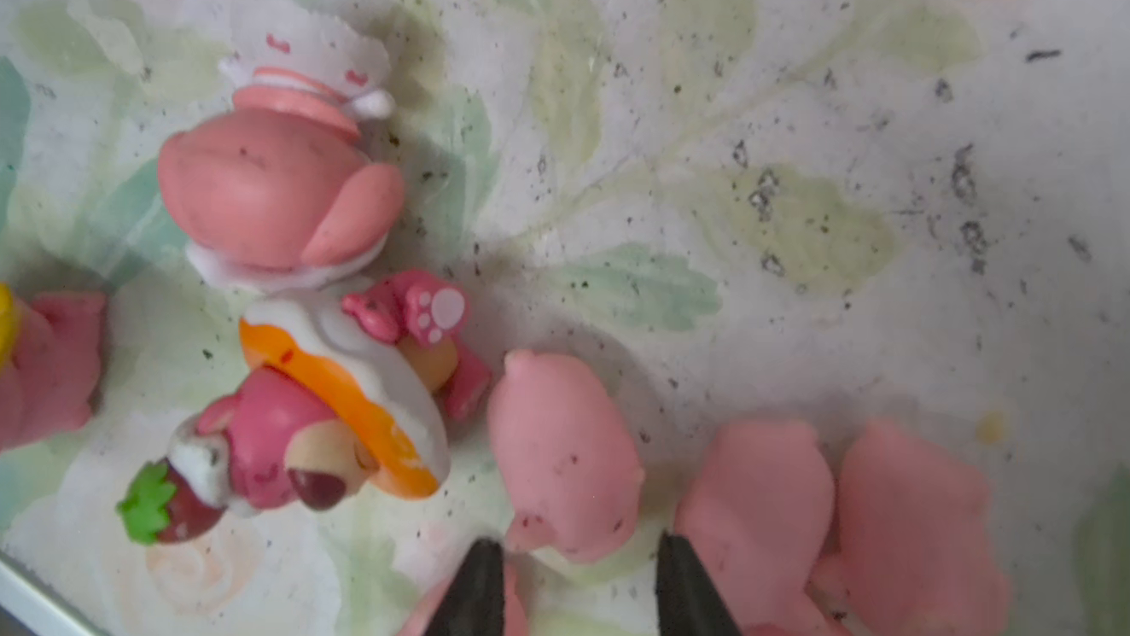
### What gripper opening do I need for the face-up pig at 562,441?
3.2 centimetres

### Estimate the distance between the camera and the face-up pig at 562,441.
12.8 centimetres

